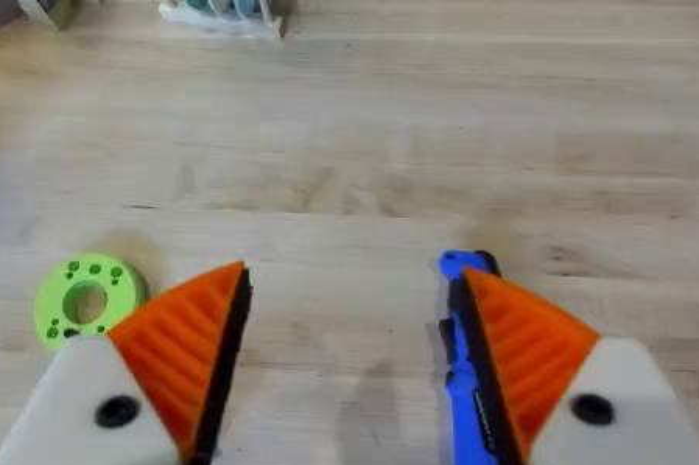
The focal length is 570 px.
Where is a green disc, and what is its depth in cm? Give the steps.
Location: (91, 271)
Endpoints: (35, 321), (135, 271)
Size in the image = sqrt((135 - 35)**2 + (321 - 271)**2) = 112 px
Physical size ~ 9.0 cm
Depth = focal length * physical size / size in the image = 570 * 9.0 / 112 = 45.8 cm
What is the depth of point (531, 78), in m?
0.525
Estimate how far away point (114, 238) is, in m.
0.505
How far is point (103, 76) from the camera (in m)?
0.564
